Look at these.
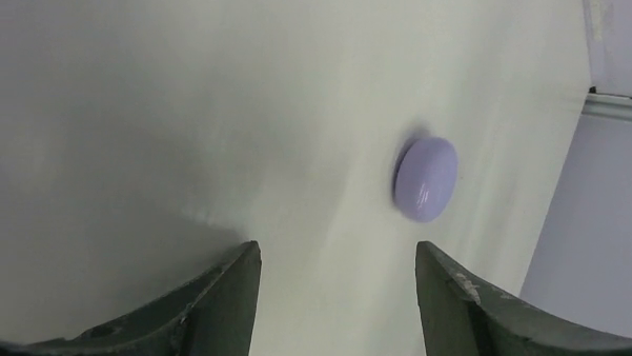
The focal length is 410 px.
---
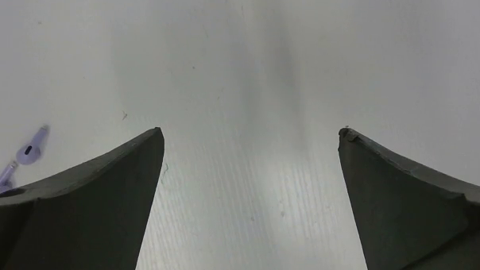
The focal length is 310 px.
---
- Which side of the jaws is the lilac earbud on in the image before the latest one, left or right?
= right
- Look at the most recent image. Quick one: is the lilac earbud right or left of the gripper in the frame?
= left
